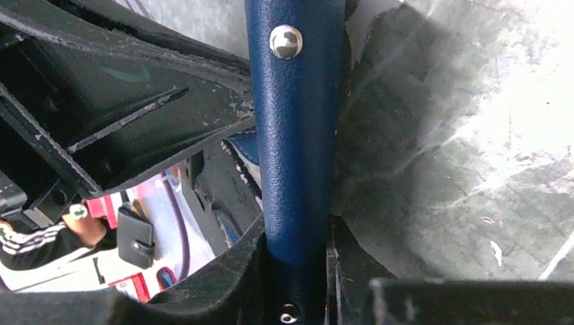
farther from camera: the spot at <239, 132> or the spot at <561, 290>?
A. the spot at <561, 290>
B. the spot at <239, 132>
B. the spot at <239, 132>
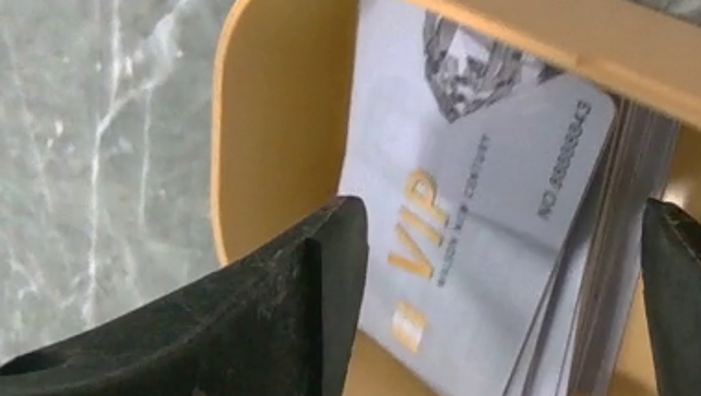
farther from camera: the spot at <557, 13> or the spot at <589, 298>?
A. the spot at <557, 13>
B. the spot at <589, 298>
B. the spot at <589, 298>
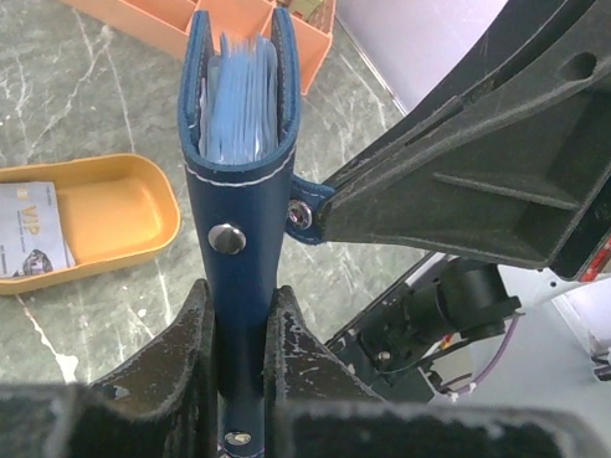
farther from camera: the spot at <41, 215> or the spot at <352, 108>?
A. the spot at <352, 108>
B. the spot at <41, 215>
A. the spot at <352, 108>
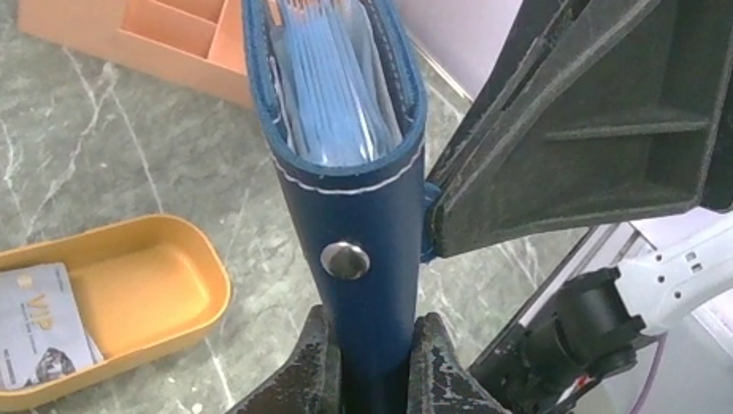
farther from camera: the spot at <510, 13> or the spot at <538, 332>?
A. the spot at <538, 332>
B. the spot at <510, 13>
B. the spot at <510, 13>
